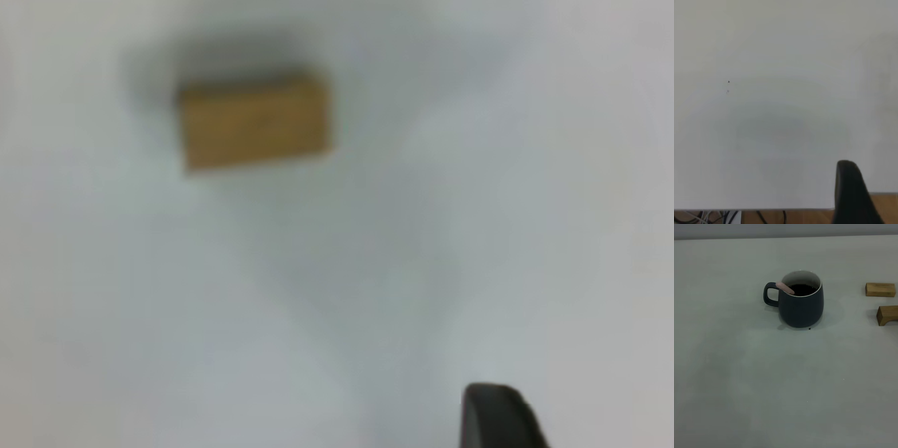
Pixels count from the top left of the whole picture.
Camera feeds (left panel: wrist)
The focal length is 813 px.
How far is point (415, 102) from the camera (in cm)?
36.5
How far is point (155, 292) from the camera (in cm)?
38.1
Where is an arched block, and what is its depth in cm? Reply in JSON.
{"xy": [252, 122], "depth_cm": 33.3}
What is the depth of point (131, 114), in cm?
34.9
